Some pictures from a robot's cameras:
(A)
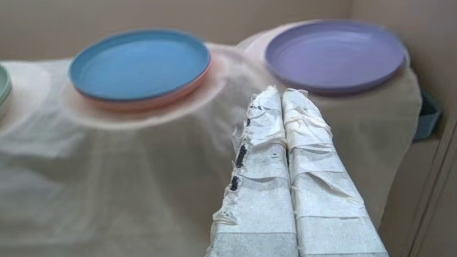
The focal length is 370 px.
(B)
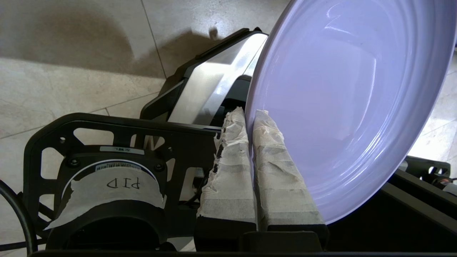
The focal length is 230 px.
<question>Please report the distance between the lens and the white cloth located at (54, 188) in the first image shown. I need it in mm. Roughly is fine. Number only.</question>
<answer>454</answer>
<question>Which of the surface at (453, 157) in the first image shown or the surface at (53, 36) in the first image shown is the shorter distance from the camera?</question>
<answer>surface at (453, 157) in the first image shown</answer>
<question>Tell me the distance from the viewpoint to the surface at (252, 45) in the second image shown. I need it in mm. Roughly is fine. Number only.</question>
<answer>473</answer>
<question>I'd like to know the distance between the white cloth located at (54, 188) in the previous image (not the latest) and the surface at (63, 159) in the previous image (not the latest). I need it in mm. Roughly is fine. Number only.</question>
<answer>36</answer>
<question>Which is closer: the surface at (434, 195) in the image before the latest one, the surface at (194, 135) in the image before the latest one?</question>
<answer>surface at (194, 135) in the image before the latest one</answer>
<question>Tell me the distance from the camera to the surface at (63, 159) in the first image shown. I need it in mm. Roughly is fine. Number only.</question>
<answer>457</answer>
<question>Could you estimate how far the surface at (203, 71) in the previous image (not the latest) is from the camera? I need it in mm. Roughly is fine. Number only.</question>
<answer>514</answer>
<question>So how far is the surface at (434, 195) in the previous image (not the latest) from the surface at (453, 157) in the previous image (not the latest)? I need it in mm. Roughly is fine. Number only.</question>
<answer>78</answer>
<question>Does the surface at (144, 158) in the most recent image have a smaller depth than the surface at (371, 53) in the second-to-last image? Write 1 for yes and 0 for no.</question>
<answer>1</answer>
